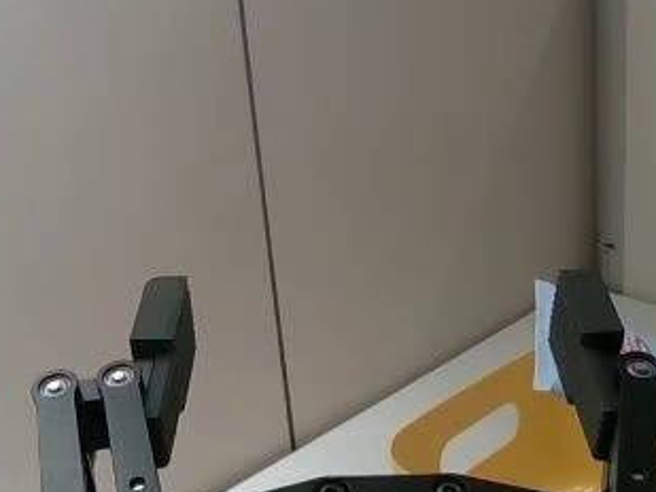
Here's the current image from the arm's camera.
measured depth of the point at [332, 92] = 64.6cm
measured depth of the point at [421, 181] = 74.3cm
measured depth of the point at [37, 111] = 49.4cm
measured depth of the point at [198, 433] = 64.3cm
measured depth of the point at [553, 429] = 60.0cm
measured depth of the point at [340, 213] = 68.6cm
